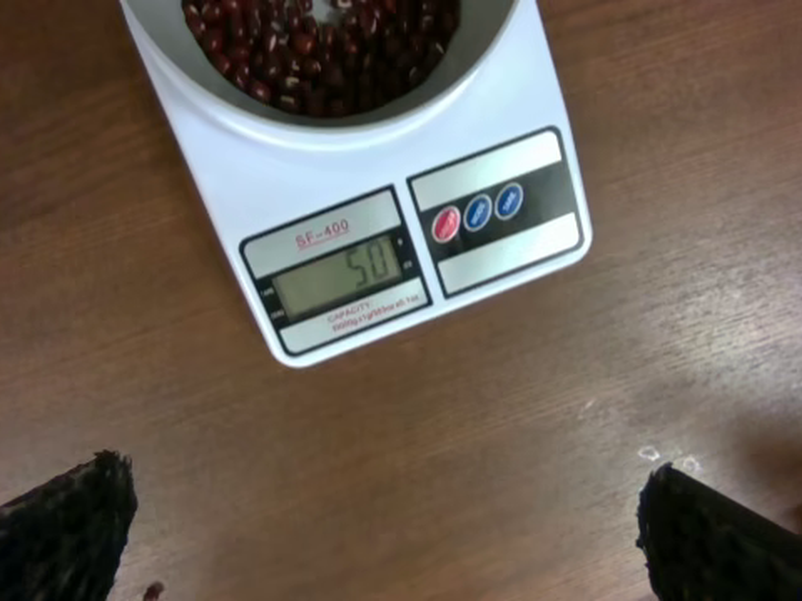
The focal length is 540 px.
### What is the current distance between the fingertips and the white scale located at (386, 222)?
14.8cm

